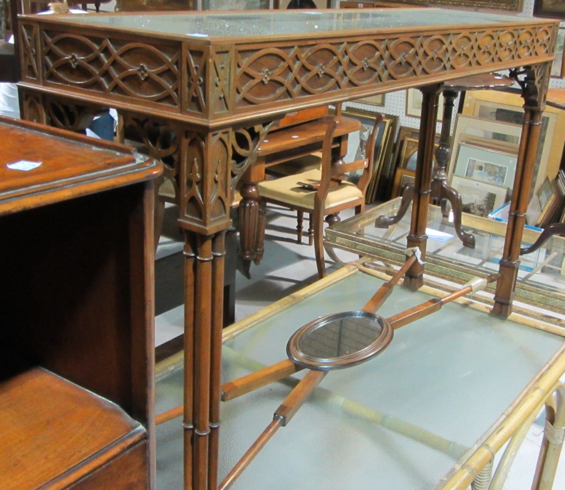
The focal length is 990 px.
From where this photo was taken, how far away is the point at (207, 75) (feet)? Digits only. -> 5.1
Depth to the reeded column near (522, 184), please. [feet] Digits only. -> 9.0
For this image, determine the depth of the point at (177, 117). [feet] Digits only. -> 5.2
